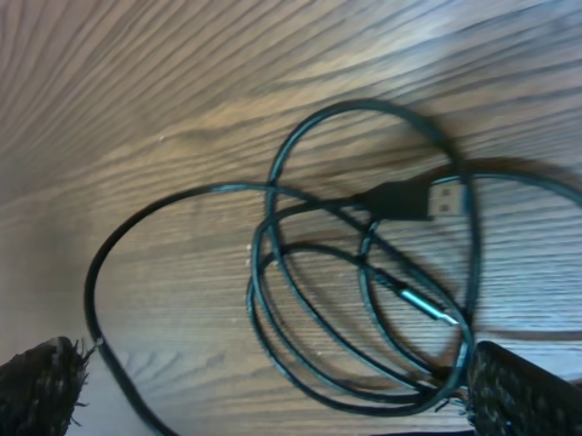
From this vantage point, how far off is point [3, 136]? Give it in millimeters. Close to 322 millimeters.
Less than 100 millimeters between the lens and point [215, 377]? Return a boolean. False
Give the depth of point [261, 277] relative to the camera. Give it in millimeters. 248 millimeters, roughly.
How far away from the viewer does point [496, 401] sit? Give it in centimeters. I'd say 8.5 centimeters.
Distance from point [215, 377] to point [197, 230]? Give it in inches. It's about 4.9 inches.
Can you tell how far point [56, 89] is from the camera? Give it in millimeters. Point [56, 89] sits about 273 millimeters away.
